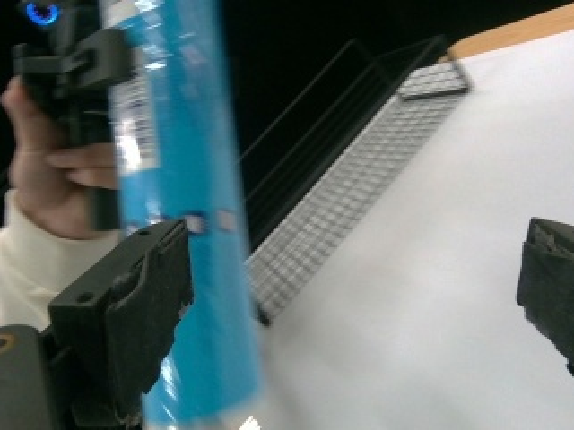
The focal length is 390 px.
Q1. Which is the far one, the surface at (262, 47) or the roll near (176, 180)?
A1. surface at (262, 47)

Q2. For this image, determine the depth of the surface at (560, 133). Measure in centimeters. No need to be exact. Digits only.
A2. 30

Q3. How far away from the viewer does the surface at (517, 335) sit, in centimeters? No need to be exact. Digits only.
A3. 22

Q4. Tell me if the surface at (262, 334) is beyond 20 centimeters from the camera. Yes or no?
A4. Yes

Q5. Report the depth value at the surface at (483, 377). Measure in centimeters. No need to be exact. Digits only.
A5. 22

